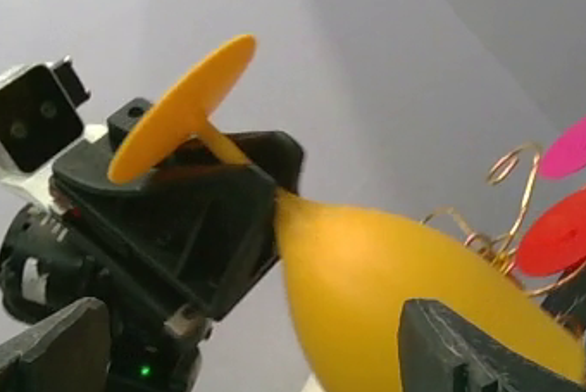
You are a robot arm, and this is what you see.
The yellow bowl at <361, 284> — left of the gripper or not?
no
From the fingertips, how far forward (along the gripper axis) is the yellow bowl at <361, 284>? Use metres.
0.048 m
